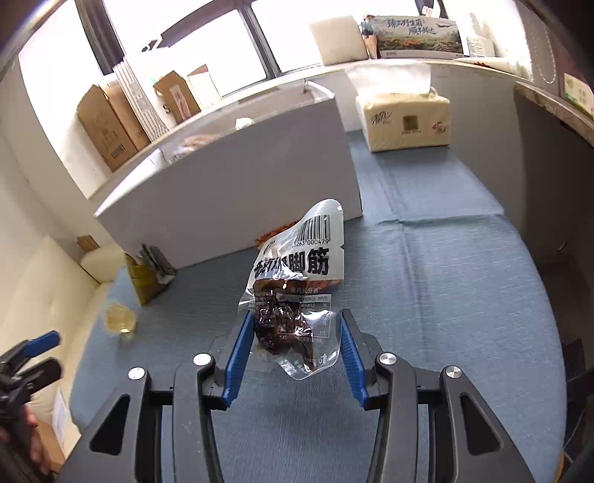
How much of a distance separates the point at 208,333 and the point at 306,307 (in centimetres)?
11.9

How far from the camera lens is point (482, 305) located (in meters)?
0.120

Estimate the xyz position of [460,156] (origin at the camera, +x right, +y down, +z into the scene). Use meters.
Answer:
(0.242, -0.144, 0.239)

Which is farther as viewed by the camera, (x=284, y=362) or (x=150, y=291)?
(x=150, y=291)

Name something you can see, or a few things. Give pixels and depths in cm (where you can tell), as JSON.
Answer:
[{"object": "blue mat", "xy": [446, 297], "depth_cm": 13.6}, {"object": "tissue pack", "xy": [407, 121], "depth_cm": 24.6}, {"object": "clear snack packet", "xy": [293, 297]}]

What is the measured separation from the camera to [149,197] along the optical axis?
18.4 cm

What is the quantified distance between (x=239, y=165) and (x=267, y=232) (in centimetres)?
7.7

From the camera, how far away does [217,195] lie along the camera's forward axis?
192 mm

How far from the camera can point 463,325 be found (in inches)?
4.66

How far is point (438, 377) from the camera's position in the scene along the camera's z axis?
6.5 cm

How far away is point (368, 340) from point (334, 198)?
5.65 inches

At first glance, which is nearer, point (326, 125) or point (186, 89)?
point (326, 125)

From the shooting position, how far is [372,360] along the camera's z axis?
0.248 feet

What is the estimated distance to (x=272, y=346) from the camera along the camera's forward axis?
0.353 ft

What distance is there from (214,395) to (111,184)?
824 millimetres

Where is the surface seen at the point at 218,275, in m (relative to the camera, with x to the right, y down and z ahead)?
(-0.078, 0.020, 0.232)

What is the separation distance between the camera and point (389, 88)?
9.68 inches

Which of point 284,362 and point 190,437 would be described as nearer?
point 190,437
